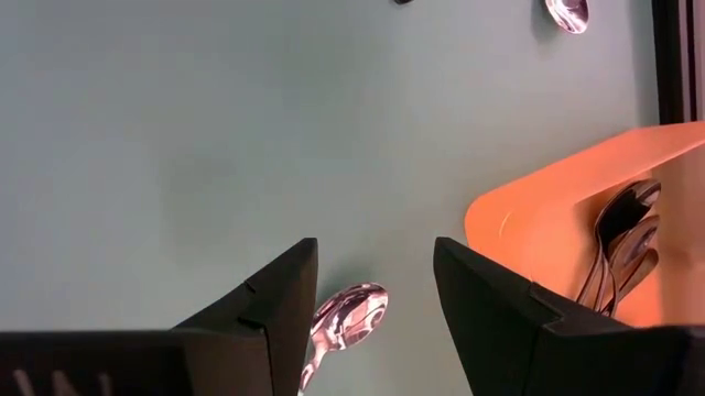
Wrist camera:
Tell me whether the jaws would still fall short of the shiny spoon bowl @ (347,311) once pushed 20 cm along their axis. Nope.
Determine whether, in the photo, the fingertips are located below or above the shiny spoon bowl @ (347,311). Above.
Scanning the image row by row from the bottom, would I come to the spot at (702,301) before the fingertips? Yep.
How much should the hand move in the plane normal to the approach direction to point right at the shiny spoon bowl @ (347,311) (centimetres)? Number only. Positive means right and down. (-1.3, +8.5)
